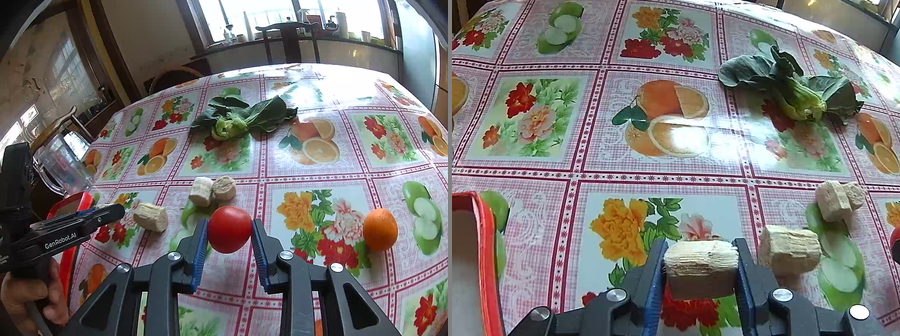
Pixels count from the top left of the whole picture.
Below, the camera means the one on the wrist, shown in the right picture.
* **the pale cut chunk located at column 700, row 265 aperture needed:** 3 cm
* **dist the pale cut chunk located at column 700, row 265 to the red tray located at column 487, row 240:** 11 cm
